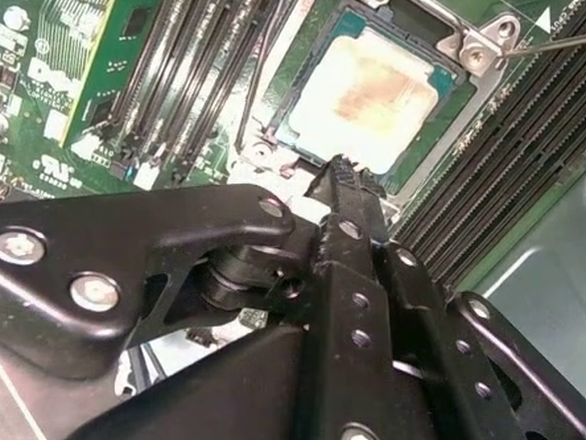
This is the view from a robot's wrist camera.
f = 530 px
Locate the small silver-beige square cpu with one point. (363, 94)
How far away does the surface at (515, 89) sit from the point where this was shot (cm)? The camera is 18.6 centimetres from the surface at (515, 89).
